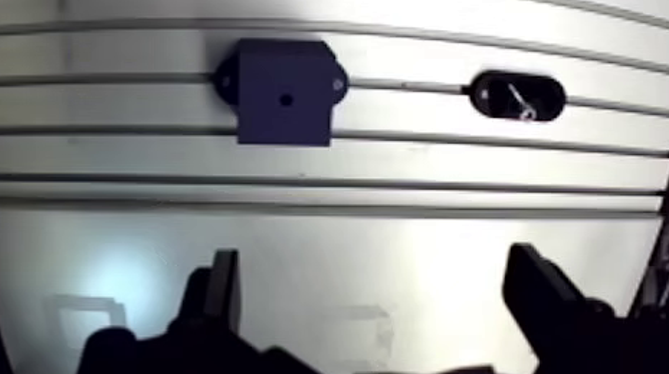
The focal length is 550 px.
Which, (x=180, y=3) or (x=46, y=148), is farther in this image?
(x=46, y=148)

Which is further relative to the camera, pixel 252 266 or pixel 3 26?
pixel 252 266

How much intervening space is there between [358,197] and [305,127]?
0.135 metres

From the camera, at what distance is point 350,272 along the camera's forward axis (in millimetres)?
570

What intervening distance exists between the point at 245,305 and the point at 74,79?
290 mm

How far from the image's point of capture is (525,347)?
2.117ft

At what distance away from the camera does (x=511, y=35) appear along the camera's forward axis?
49.6 cm

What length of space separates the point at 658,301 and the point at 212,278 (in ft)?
2.259

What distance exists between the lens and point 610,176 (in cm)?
57.6

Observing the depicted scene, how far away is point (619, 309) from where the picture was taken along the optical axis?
64.6 cm

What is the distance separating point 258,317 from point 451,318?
0.219m

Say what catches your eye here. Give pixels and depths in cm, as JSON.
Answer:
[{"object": "bolt", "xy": [517, 95], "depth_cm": 49.5}]

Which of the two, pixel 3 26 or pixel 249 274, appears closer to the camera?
pixel 3 26

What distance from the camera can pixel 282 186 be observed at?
532 mm

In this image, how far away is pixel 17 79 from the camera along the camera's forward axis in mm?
455

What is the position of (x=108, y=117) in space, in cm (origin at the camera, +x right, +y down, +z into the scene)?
(-20.8, -6.6, 47.9)

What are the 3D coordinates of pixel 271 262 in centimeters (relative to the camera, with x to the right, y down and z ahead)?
(-6.4, 7.6, 55.2)

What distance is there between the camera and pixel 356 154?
1.727 feet
